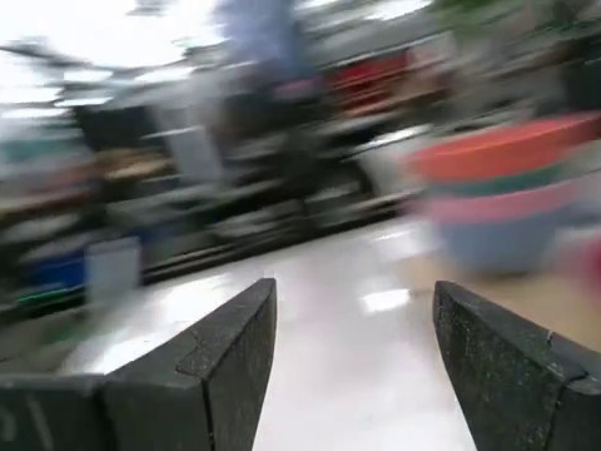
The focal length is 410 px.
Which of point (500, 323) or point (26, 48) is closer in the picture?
point (500, 323)

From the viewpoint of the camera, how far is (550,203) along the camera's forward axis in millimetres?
301

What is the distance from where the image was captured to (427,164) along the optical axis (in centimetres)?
36.4

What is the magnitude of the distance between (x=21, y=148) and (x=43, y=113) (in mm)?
1478

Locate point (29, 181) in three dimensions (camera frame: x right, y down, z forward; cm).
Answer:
(-148.3, -24.4, 227.0)

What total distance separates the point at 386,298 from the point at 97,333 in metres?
0.48

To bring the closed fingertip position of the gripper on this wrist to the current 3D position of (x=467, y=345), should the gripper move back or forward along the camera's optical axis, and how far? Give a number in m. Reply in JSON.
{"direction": "back", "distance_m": 0.025}

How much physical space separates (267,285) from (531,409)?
0.200 ft

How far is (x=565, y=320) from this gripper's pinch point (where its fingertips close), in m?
0.24

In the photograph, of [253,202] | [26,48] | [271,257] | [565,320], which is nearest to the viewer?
[565,320]

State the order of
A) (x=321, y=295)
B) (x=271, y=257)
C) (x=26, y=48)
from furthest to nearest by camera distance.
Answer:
(x=26, y=48) > (x=271, y=257) > (x=321, y=295)

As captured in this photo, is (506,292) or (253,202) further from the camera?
(253,202)

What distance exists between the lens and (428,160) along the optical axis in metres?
0.36

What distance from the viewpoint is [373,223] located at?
2.490 feet

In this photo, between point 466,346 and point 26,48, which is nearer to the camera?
point 466,346

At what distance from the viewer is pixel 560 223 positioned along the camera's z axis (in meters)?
0.31

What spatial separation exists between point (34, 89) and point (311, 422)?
3981 millimetres

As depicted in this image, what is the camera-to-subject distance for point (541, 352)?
2.51 inches

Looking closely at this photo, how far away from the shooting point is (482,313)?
0.08 metres

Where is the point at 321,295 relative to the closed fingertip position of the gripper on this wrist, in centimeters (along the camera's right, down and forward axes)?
(1.3, 7.5, 43.8)

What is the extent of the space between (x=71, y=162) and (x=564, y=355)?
2634mm

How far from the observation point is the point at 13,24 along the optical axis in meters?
3.32

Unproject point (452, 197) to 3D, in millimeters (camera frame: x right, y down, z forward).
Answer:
(132, -24, 345)

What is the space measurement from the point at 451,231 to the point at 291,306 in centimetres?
25.4

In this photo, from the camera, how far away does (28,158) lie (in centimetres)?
223.3

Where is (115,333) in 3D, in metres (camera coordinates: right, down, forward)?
(-0.288, 0.169, 0.643)

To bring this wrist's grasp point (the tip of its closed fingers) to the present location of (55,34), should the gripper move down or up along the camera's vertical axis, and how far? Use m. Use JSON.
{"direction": "up", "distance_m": 1.596}
